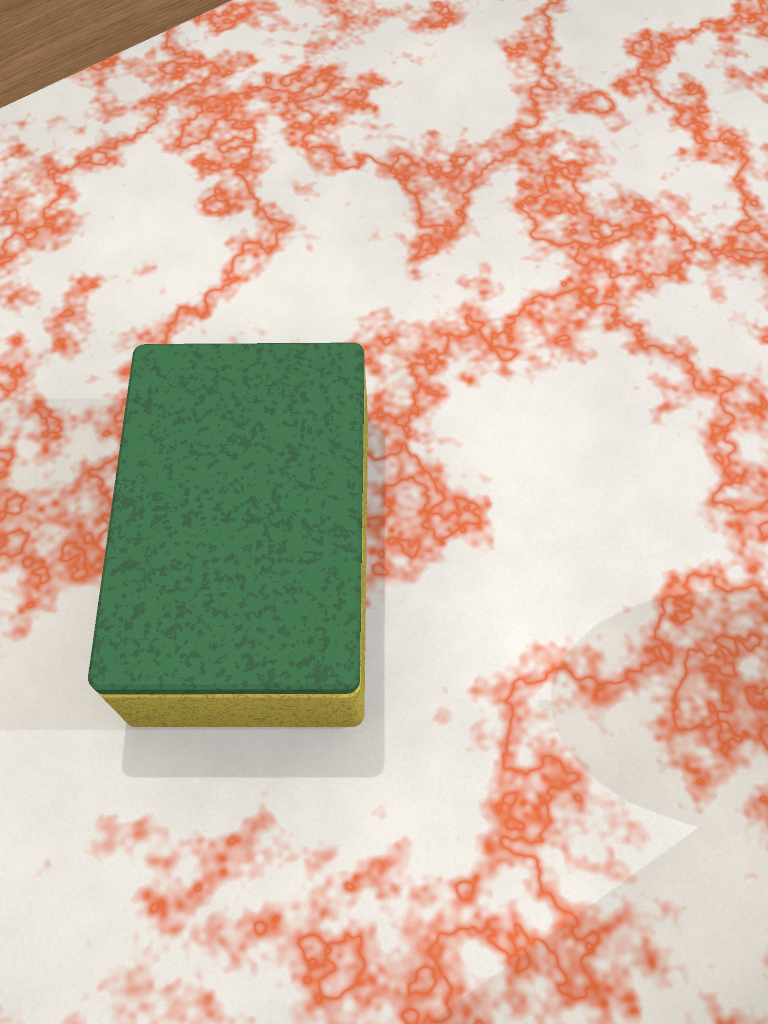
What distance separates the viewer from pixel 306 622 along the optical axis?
248 mm

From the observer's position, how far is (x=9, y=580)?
29.7 centimetres

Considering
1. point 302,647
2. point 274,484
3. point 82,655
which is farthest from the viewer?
point 82,655

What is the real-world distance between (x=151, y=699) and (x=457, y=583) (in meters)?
0.10

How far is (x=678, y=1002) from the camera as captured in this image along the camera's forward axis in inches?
9.62

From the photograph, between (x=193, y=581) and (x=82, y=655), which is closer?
(x=193, y=581)

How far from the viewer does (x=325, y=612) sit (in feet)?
0.82

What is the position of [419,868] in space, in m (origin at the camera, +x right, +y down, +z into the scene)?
(0.009, 0.092, 0.259)

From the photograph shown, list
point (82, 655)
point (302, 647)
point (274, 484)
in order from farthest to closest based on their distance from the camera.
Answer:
point (82, 655) > point (274, 484) > point (302, 647)

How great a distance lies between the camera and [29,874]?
260 mm

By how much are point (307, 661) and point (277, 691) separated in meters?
0.01

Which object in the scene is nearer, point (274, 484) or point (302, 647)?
point (302, 647)

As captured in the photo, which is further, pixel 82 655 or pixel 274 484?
pixel 82 655

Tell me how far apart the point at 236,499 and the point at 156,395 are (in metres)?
0.04

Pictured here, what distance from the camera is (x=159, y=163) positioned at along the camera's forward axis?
370 millimetres

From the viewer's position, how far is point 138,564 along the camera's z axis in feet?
0.84

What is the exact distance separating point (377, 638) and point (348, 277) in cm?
13.1

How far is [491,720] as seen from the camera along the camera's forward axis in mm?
276

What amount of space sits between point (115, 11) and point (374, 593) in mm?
1278

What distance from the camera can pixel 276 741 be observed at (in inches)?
10.79

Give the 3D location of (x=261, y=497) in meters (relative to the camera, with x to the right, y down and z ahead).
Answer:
(-0.032, -0.004, 0.263)

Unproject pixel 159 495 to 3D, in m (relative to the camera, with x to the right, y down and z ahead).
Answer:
(-0.059, -0.004, 0.264)

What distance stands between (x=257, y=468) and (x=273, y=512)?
0.01 m
